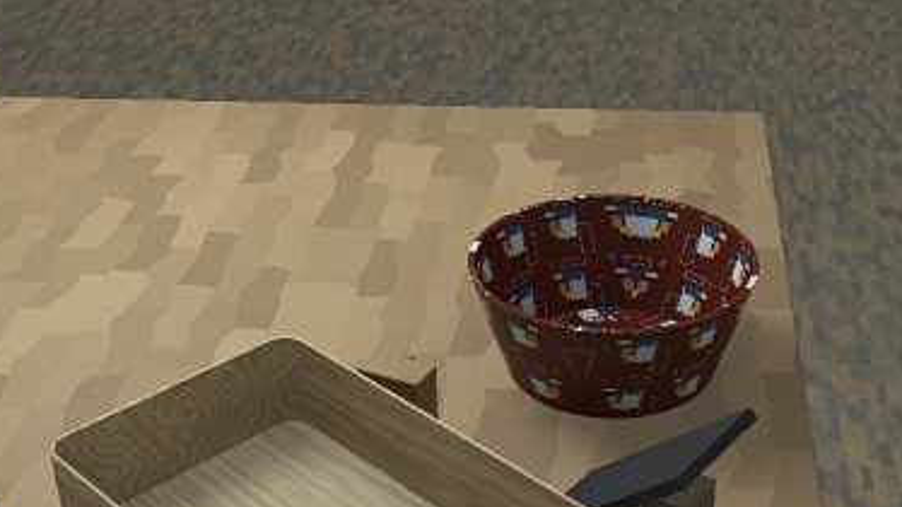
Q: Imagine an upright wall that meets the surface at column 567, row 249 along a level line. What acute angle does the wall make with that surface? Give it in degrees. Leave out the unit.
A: 17
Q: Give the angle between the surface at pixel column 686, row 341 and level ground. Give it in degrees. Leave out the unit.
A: 73
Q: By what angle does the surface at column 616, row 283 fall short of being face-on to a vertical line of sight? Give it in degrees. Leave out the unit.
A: 72
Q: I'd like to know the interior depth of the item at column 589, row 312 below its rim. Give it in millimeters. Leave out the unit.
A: 96
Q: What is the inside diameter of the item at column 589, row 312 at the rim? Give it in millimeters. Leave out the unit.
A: 226
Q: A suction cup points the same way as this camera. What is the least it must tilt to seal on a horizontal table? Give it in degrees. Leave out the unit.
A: 62
